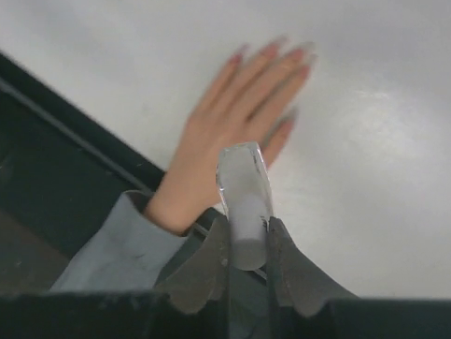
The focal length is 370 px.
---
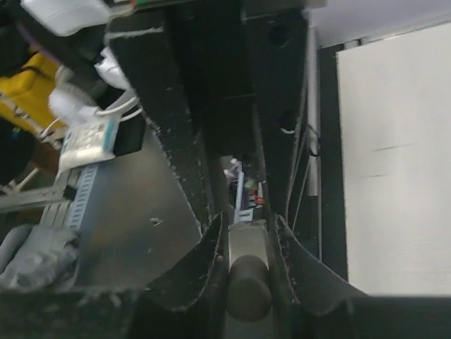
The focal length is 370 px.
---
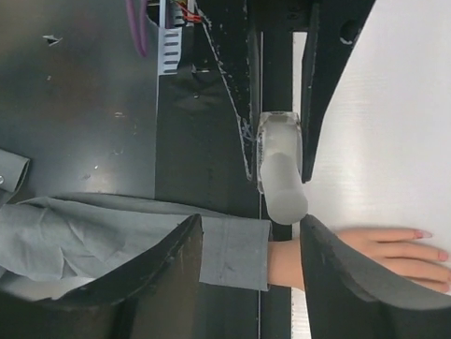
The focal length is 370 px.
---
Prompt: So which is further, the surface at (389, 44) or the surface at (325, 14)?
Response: That's the surface at (389, 44).

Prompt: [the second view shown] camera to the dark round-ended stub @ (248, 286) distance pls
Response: Depth: 11.4 centimeters.

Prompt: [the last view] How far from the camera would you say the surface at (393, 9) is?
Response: 40.3 centimeters or so.

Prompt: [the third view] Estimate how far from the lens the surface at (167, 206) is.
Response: That's 43.1 centimeters.

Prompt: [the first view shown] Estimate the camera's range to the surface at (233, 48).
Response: It's roughly 33.4 centimeters from the lens.

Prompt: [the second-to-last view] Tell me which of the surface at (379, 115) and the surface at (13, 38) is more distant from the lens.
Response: The surface at (13, 38), it's more distant.

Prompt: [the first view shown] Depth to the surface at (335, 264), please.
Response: About 36.6 centimeters from the camera.

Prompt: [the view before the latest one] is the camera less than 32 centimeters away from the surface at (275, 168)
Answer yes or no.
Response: yes

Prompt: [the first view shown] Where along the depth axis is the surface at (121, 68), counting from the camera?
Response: It's 36.6 centimeters away.

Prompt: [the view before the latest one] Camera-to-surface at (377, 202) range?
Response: The surface at (377, 202) sits about 46.1 centimeters away.

